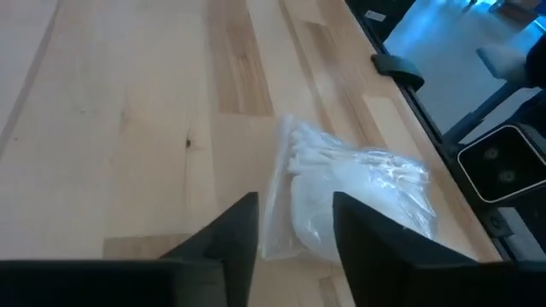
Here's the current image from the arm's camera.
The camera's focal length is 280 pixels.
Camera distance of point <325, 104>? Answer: The depth is 20.8 cm.
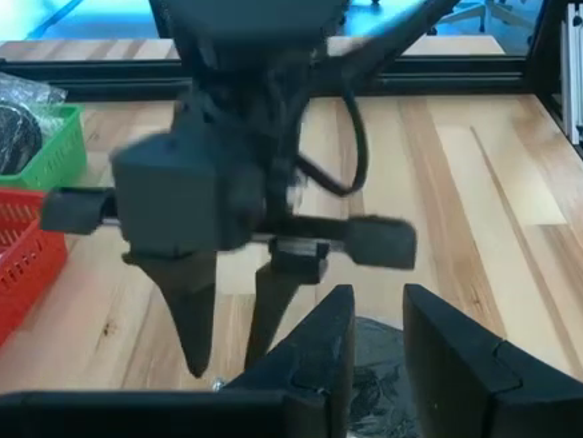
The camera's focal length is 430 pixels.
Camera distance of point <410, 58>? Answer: The depth is 55.5 cm.
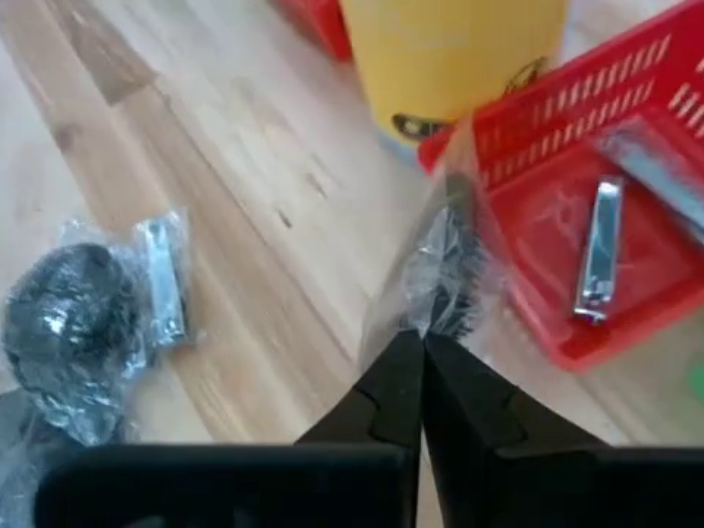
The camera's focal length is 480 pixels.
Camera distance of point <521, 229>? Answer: The depth is 23.9 cm.
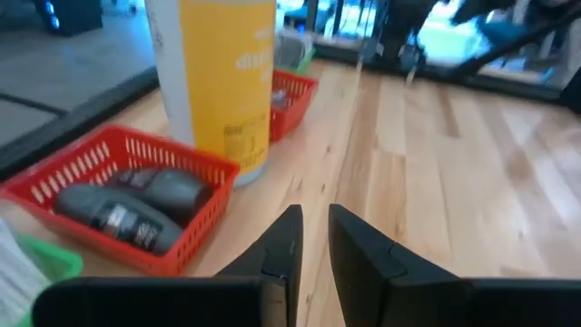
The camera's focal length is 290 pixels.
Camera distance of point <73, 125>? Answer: The depth is 36.0 cm.
